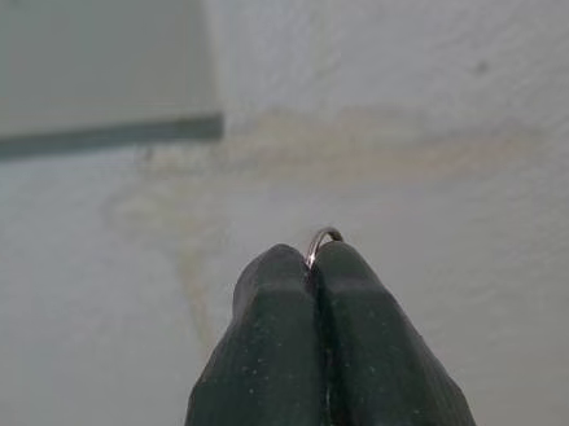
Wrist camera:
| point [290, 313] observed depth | 7.1 centimetres. |
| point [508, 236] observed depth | 23.2 centimetres. |
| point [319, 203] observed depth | 23.6 centimetres. |
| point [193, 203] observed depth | 24.3 centimetres. |
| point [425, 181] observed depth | 22.6 centimetres. |
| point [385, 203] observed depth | 23.3 centimetres. |
